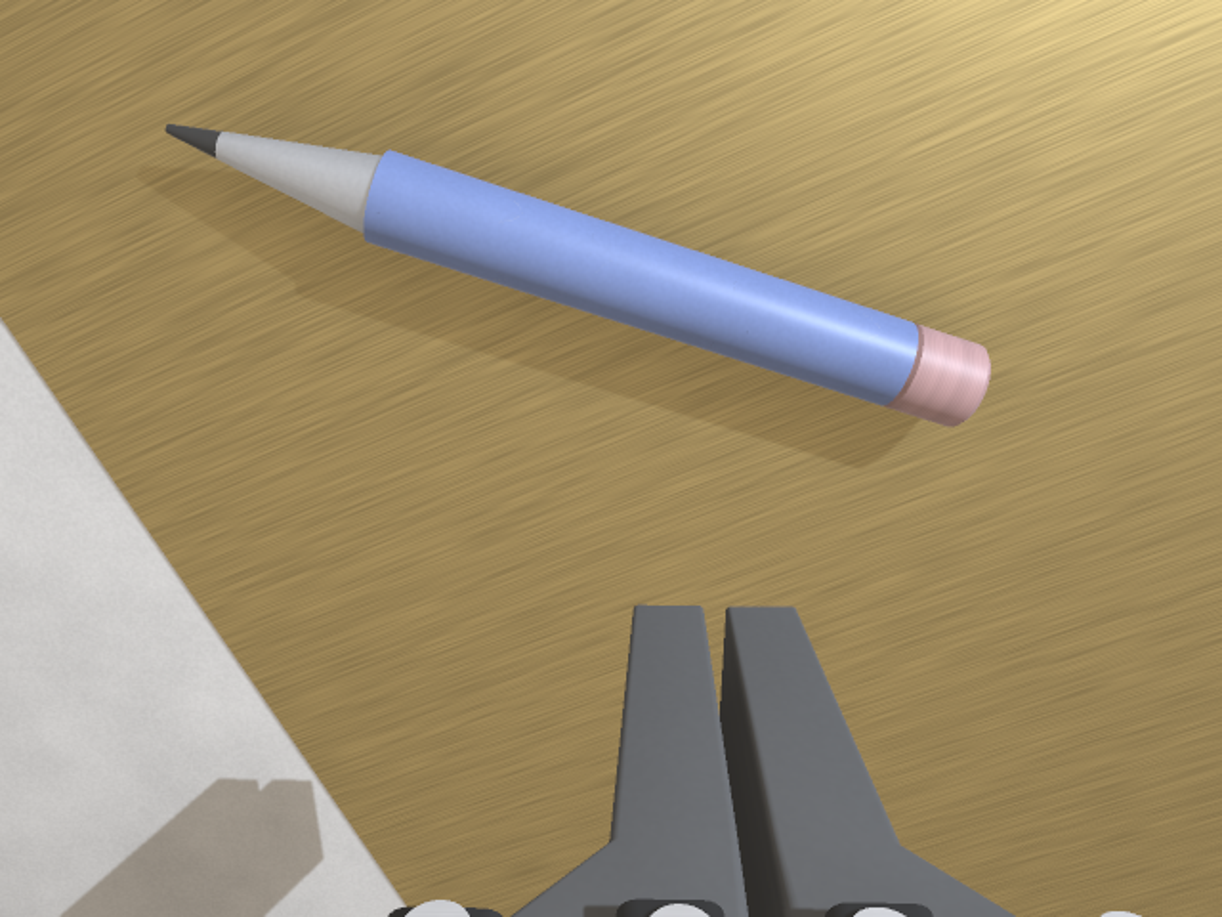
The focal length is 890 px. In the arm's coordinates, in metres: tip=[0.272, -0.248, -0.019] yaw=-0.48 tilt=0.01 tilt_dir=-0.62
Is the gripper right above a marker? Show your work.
Marker: pixel (619, 274)
Spot straight below the gripper: (675, 451)
Gap right in the picture ≈ -0.010 m
Gap up in the picture ≈ 0.035 m
Picture right, in the arm's axes = (cos(yaw), sin(yaw)) = (cos(-0.48), sin(-0.48)) = (0.887, -0.462)
Picture up, in the arm's axes = (-sin(yaw), cos(yaw)) = (0.462, 0.887)
Move = gap right * picture right + gap up * picture up = -0.010 * (0.887, -0.462) + 0.035 * (0.462, 0.887) = (0.007, 0.036) m
Target = tip + move = (0.272, -0.248) + (0.007, 0.036) = (0.279, -0.212) m
Length of the move = sqrt(0.007^2 + 0.036^2) = 0.037 m
Lined up (within 0.02 m)? 0.037 >= 0.02, so no
